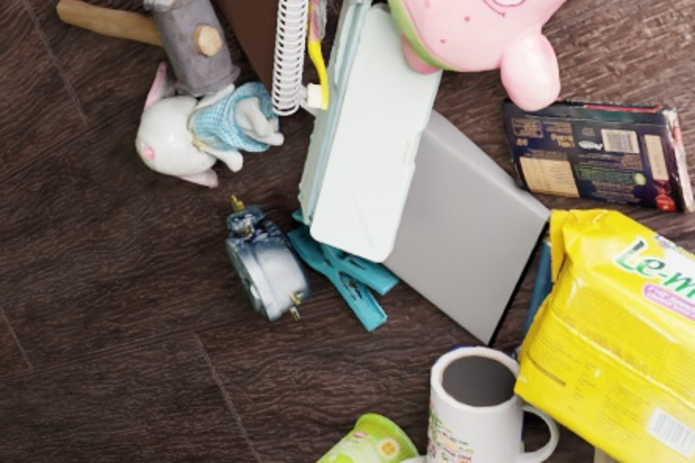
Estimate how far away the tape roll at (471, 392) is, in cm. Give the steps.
Edges: (478, 345), (477, 441)
Real span ≈ 8.1 cm
Span in the image = sqrt((478 - 477)^2 + (441 - 345)^2) = 96 px
Focal length ≈ 1440 px
Distance = focal length * real span / span in the image = 1440 * 8.1 / 96 = 121.5 cm
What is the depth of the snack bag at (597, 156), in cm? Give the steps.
Edges: (509, 150), (685, 161)
Real span ≈ 12.3 cm
Span in the image = sqrt((685 - 509)^2 + (161 - 150)^2) = 176 px
Distance = focal length * real span / span in the image = 1440 * 12.3 / 176 = 100.6 cm
